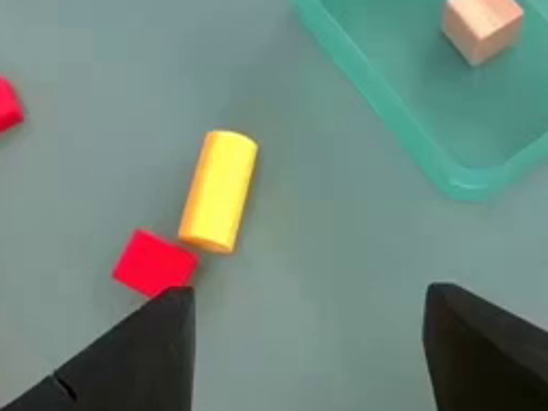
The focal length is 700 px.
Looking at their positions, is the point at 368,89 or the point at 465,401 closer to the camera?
the point at 465,401

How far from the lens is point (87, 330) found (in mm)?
382

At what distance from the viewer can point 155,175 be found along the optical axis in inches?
15.99

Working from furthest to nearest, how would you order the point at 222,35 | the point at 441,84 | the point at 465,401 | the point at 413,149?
the point at 222,35, the point at 441,84, the point at 413,149, the point at 465,401

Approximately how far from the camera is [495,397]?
0.08m

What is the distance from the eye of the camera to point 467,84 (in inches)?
15.48

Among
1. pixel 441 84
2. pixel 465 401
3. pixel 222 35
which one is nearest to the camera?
pixel 465 401

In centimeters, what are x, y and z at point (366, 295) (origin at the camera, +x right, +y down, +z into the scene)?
(4.8, 4.7, 36.4)

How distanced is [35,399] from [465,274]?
31.5cm

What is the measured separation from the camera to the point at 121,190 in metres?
0.41

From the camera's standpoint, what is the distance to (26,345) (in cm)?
38.5

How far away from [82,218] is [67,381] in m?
0.34

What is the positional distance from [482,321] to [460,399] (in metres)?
0.01

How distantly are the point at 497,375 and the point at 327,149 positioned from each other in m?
0.32

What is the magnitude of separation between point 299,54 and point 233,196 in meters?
0.10

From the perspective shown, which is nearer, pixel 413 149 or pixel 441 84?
pixel 413 149

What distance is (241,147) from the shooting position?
1.233ft

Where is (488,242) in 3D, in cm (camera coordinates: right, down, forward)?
(11.1, 1.9, 36.3)

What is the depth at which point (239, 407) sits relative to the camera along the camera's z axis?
356 mm

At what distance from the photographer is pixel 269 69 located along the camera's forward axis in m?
0.42

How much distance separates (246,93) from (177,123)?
44 millimetres

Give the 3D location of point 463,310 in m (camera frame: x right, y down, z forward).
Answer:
(0.025, 0.014, 0.095)
